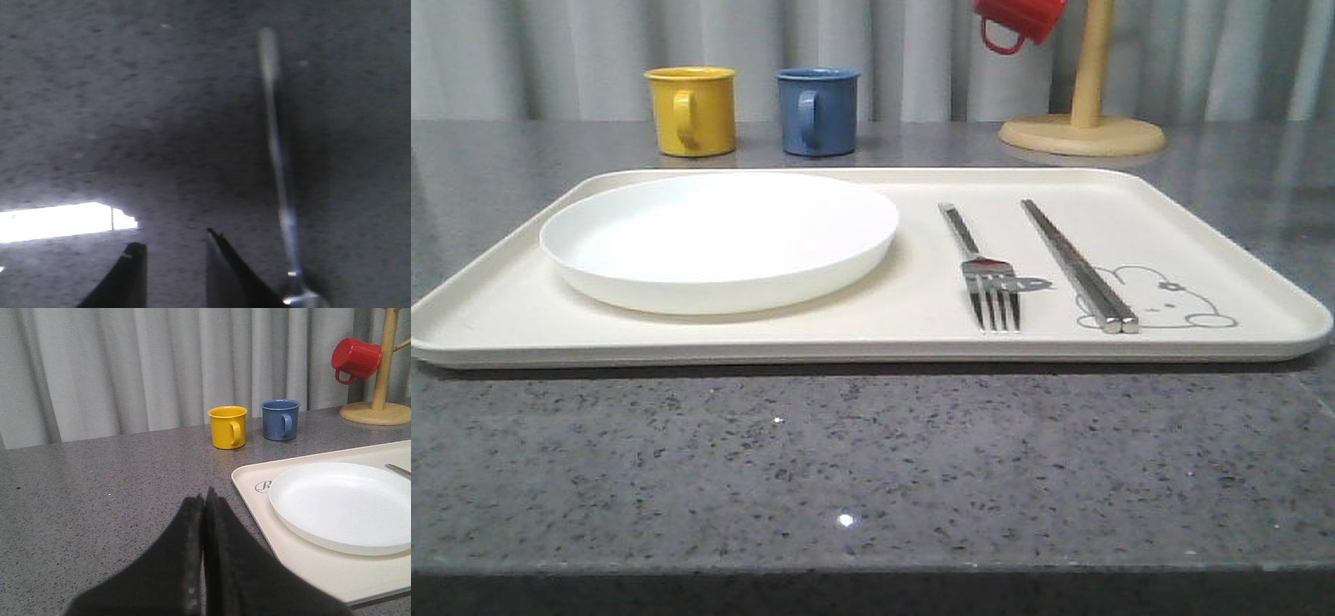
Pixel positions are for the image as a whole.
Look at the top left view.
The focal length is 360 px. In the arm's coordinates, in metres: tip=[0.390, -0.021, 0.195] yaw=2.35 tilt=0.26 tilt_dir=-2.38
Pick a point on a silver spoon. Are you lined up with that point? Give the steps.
Silver spoon: at (283, 193)
Going straight down, the gripper lands at: (178, 212)
Error right in the image ≈ 0.058 m
Error up in the image ≈ 0.009 m
Image right, in the arm's axes = (cos(yaw), sin(yaw)) = (cos(2.35), sin(2.35)) = (-0.703, 0.711)
Image up, in the arm's axes = (-sin(yaw), cos(yaw)) = (-0.711, -0.703)
Move = error right * image right + error up * image up = 0.058 * (-0.703, 0.711) + 0.009 * (-0.711, -0.703) = (-0.047, 0.035) m
Target = tip + move = (0.390, -0.021) + (-0.047, 0.035) = (0.343, 0.014) m
Distance to move = sqrt((-0.047)^2 + 0.035^2) = 0.059 m
Lined up (within 0.02 m)? 0.059 >= 0.02, so no
